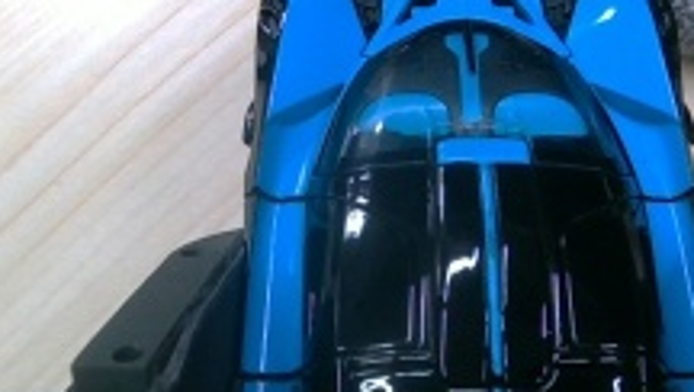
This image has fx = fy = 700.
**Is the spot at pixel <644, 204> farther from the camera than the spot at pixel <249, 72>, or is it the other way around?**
spot at pixel <249, 72>

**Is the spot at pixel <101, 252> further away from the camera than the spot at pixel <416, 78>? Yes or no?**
yes

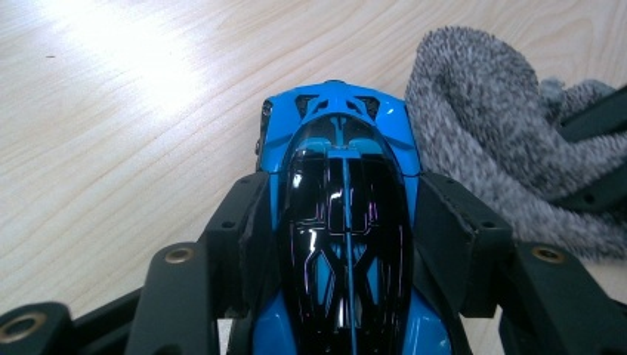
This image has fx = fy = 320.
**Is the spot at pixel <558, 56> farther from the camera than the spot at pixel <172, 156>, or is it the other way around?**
spot at pixel <558, 56>

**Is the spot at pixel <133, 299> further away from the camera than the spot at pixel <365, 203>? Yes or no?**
no

